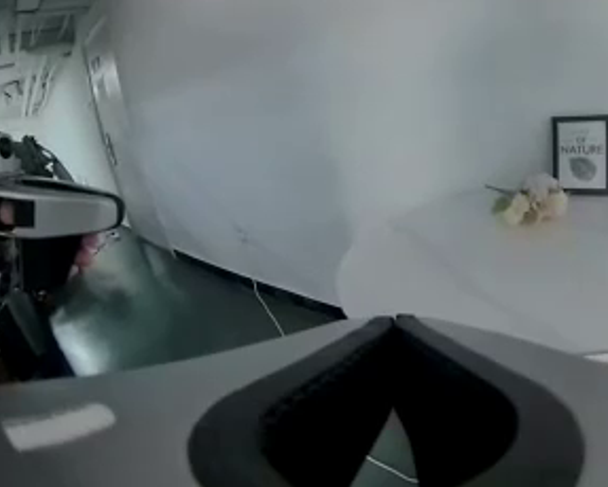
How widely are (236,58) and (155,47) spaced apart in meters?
0.827

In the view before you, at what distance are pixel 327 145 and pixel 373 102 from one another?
0.875 feet

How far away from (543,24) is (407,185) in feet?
2.078

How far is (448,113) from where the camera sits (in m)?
0.777

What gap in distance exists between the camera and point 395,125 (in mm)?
910

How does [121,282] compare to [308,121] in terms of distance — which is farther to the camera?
[121,282]

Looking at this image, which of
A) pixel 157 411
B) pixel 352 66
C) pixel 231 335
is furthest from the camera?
pixel 231 335

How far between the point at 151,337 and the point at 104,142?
7.340 ft

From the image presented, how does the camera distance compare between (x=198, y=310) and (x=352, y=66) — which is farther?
(x=198, y=310)

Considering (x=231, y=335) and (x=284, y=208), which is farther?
(x=231, y=335)

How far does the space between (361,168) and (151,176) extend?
6.589ft

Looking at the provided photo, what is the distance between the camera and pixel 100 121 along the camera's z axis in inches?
118.27

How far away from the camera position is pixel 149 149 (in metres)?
2.299

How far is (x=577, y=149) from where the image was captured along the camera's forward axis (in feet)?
1.869

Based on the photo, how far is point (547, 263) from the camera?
46.8cm

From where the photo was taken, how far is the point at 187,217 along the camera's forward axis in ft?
7.606

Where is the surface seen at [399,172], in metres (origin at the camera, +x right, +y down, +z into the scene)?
(0.306, -0.226, 0.988)

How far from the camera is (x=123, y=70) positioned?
2132 millimetres

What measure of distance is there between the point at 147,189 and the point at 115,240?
4.733ft

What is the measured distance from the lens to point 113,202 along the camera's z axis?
23.8 cm

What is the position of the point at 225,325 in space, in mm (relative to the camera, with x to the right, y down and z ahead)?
(-445, 462, 1899)

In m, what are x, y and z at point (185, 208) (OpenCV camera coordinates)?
(-0.833, -0.221, 2.281)

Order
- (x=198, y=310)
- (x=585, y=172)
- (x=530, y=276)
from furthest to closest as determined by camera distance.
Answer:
(x=198, y=310) > (x=585, y=172) > (x=530, y=276)
